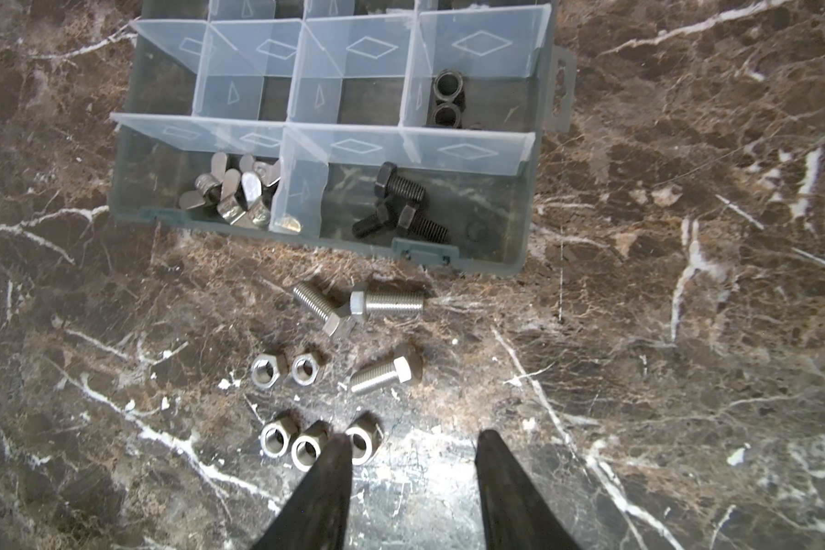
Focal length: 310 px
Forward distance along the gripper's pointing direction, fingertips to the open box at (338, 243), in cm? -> 10.9 cm
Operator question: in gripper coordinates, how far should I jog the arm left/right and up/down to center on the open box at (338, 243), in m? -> 0.047 m left; 0.020 m up
